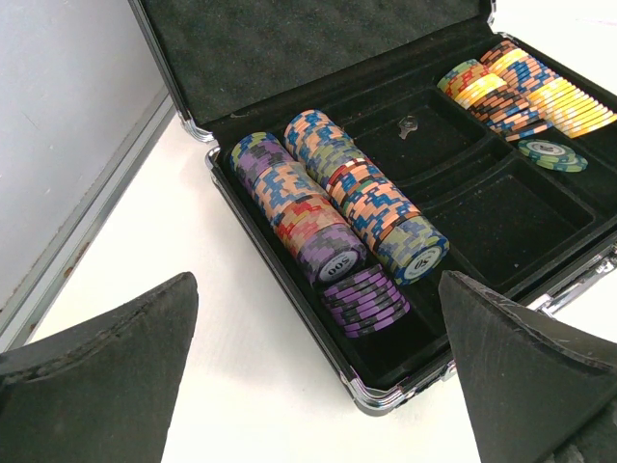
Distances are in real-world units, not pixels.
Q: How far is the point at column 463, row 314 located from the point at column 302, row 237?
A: 13.2 cm.
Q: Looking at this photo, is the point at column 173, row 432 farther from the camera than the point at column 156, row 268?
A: Nope.
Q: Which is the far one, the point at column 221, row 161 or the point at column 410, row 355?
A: The point at column 221, row 161.
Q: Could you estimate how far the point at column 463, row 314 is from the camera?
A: 12.5 cm.
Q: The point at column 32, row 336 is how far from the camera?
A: 26.3 cm.
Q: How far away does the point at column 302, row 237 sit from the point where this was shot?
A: 24.4 cm.
